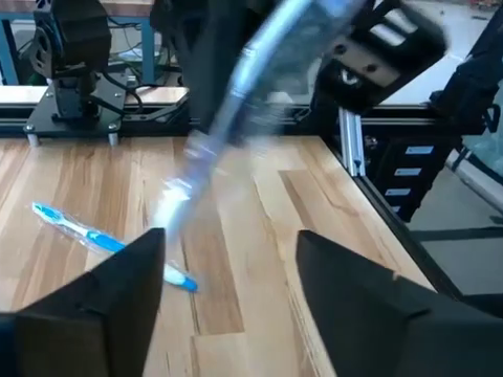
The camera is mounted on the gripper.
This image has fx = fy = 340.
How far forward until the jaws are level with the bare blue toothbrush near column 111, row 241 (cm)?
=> 18.9 cm
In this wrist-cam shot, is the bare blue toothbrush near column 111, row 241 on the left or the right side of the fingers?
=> left
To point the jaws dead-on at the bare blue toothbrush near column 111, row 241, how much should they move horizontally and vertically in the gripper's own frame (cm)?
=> left: 9.7 cm, then down: 9.9 cm
